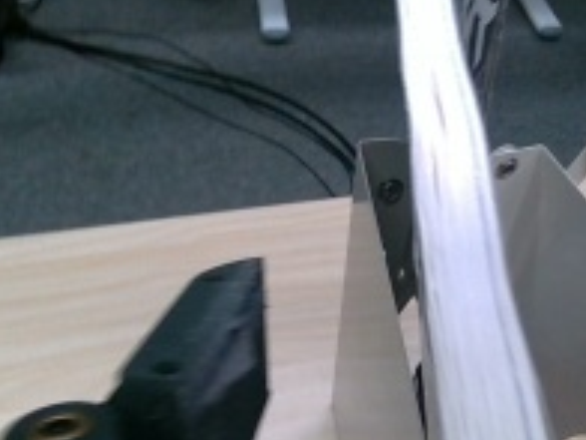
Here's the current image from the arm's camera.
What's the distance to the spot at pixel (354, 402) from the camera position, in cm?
About 25.4 centimeters.
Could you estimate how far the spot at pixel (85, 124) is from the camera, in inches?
About 60.1 inches.
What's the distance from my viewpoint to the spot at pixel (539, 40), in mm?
About 1810 millimeters.
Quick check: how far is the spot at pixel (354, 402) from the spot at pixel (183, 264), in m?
About 0.176 meters.
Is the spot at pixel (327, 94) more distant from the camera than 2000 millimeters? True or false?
False.
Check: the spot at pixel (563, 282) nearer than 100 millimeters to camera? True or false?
False.
